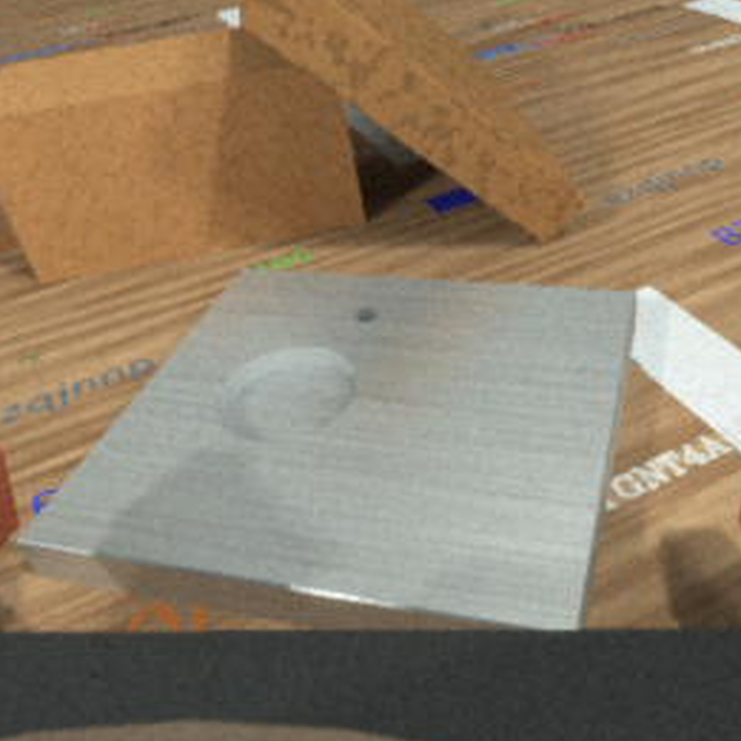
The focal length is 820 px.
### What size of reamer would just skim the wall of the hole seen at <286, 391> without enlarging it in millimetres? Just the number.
29

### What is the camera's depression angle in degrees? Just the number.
38

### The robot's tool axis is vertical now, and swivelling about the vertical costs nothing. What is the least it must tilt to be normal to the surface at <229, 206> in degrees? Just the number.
90

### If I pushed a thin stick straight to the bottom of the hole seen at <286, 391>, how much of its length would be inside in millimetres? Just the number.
5

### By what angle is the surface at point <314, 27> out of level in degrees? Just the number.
90

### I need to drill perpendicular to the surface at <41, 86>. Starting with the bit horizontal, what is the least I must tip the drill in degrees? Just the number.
90

